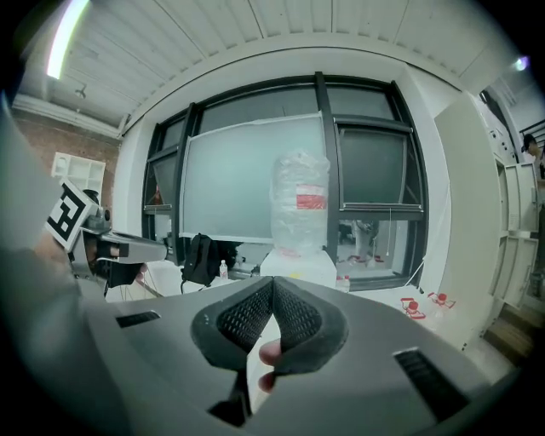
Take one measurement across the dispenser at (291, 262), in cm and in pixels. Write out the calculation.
Physical span ≈ 30.7 cm
Edges: (264, 258), (337, 270)
Span in the image = √((337 - 264)² + (270 - 258)²) = 74 px
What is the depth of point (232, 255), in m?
1.330
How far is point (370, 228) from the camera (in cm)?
102.4
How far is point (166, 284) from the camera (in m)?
1.045
